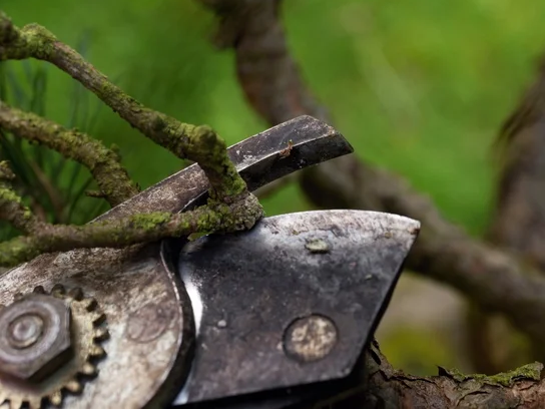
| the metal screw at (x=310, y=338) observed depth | 153 mm |
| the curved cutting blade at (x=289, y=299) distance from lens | 158 mm |
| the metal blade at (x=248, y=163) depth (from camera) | 172 mm |
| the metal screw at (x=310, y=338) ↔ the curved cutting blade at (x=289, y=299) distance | 7 mm |
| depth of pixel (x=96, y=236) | 153 mm |
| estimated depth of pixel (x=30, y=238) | 151 mm |
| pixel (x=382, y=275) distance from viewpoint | 156 mm |
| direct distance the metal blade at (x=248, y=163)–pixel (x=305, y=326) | 30 mm |
